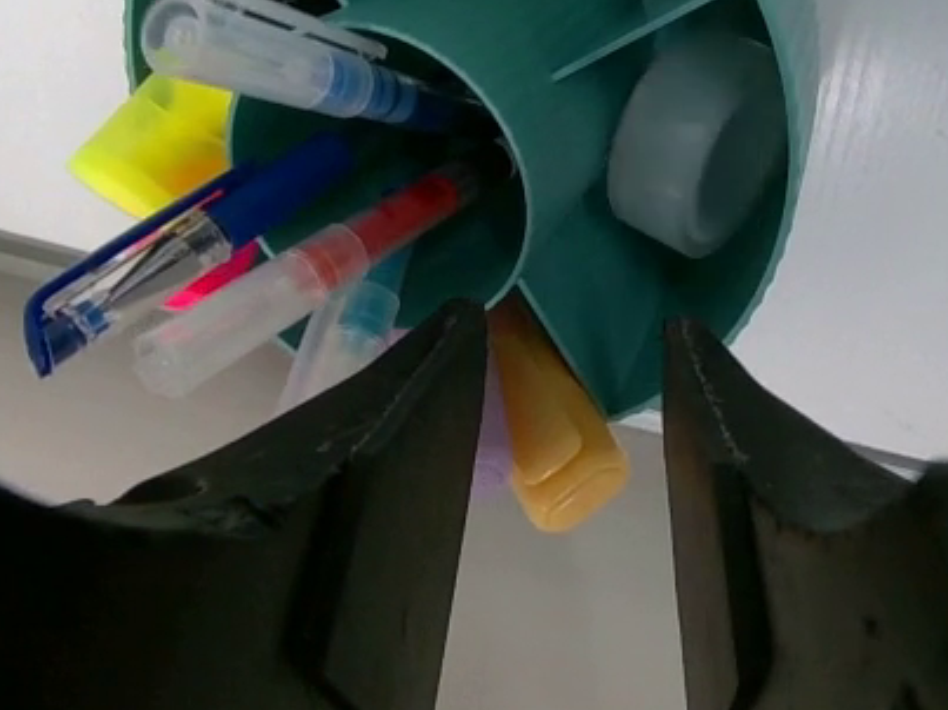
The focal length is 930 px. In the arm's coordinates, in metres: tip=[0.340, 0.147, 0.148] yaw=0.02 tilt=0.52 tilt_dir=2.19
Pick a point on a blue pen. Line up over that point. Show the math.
Blue pen: pixel (191, 238)
Spot straight below the gripper: (662, 190)
Offset right in the image ≈ -0.070 m
Offset up in the image ≈ 0.006 m (measured in the arm's xy plane; from this camera angle, the point appears below the landing spot)
Image right, in the arm's axes = (cos(yaw), sin(yaw)) = (cos(0.02), sin(0.02)) = (1.000, 0.020)
Image up, in the arm's axes = (-sin(yaw), cos(yaw)) = (-0.020, 1.000)
Move = offset right × image right + offset up × image up = -0.070 × (1.000, 0.020) + 0.006 × (-0.020, 1.000) = (-0.070, 0.005) m
New position = tip + move = (0.340, 0.147) + (-0.070, 0.005) = (0.270, 0.152) m
Length of the move = √((-0.070)² + 0.005²) = 0.070 m
Already lined up (within 0.02 m)? 0.070 ≥ 0.02, so no
